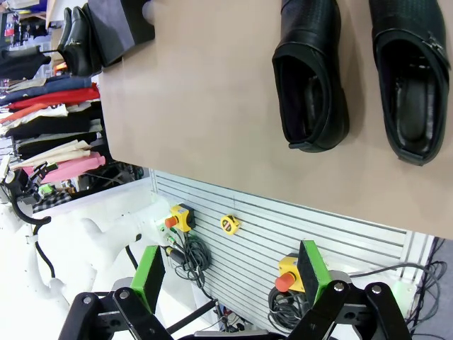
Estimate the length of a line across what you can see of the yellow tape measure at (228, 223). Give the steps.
True size ≈ 5.9 cm
Edges: (223, 217), (236, 231)
Size in the image = sqrt((236 - 223)^2 + (231 - 217)^2) = 19 px
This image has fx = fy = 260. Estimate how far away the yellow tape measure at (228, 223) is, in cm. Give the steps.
Depth = focal length * true size / size in the image = 260 * 5.9 / 19 = 80.7 cm
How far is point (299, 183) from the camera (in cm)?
40.6
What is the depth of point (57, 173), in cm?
158.4
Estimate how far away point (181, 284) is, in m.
1.159
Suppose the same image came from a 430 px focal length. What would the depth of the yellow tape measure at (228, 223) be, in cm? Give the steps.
Depth = focal length * true size / size in the image = 430 * 5.9 / 19 = 133.5 cm
